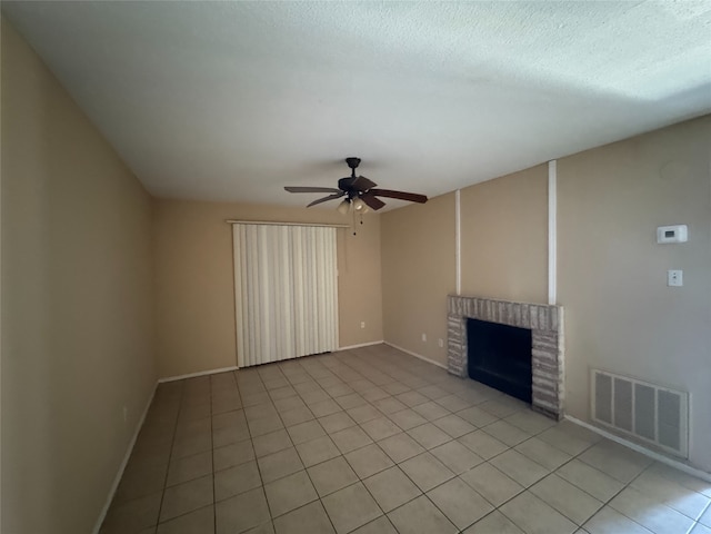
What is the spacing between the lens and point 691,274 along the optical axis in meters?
1.95

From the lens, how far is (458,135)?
2.09 metres

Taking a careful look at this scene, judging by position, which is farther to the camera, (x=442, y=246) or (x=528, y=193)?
(x=442, y=246)

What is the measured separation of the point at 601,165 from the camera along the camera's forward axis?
2.38 meters

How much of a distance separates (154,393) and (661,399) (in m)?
4.96

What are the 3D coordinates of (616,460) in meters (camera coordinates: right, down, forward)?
(1.97, 1.46, 2.10)

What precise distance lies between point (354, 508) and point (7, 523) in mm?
1553

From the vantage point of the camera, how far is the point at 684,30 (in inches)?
46.1

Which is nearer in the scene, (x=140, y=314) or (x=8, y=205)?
(x=8, y=205)

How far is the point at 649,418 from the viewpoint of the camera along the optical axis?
7.01ft

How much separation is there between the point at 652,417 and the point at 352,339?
3740 mm

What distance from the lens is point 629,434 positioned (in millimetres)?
2240

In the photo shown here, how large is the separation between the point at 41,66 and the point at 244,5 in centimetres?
103

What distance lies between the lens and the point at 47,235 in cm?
127

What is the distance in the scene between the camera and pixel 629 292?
7.35 ft

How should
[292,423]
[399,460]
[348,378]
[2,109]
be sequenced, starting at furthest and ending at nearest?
[348,378]
[292,423]
[399,460]
[2,109]

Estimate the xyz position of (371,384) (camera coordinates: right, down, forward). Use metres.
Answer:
(0.20, 1.48, 3.50)

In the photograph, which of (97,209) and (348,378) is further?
(348,378)

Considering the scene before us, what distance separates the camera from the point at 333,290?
480 cm

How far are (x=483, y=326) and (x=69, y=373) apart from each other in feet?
12.1

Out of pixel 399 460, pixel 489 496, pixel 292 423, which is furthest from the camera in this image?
pixel 292 423

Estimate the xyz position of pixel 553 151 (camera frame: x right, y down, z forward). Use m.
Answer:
(1.77, -1.03, 2.48)

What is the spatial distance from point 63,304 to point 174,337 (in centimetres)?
270
